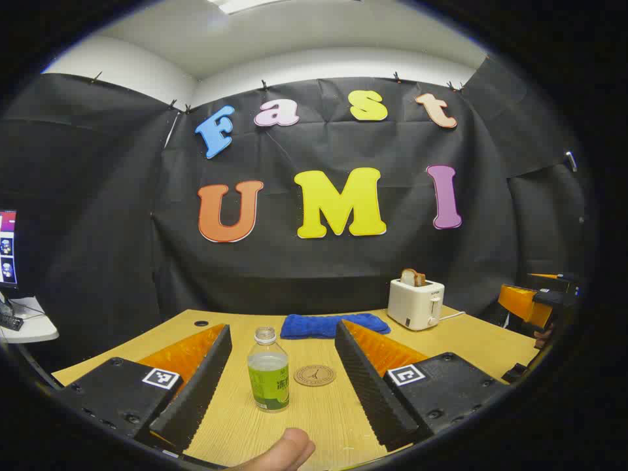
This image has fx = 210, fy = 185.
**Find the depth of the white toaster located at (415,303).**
0.532 m.

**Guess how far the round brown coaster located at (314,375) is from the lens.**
0.325 m.

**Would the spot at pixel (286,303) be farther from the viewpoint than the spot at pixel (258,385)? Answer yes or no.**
Yes.

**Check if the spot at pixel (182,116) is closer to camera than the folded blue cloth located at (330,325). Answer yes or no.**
No.

